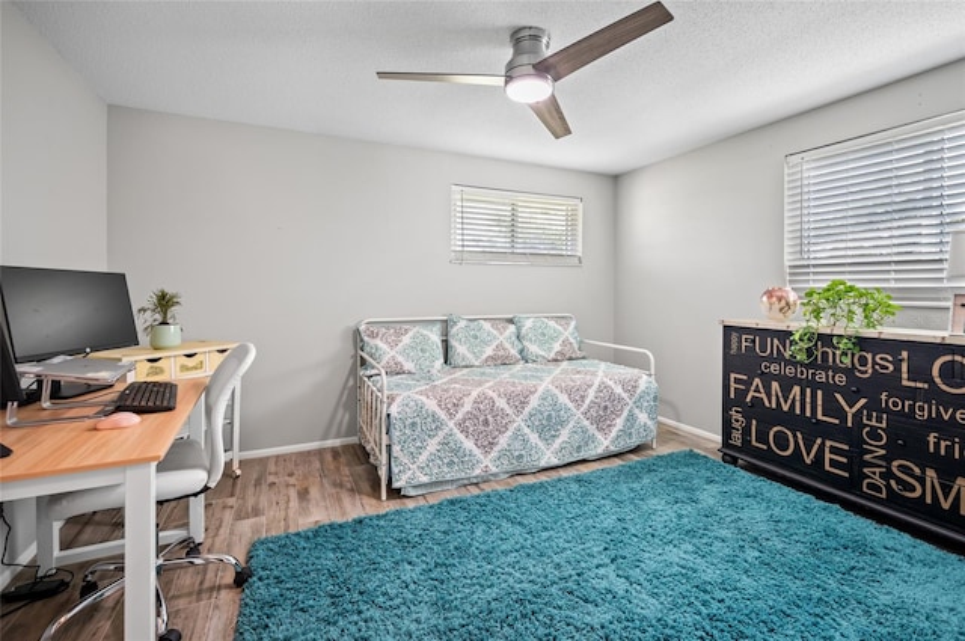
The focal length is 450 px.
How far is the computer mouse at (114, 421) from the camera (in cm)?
136.1
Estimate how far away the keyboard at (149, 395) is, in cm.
157.4
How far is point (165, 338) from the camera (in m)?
2.469
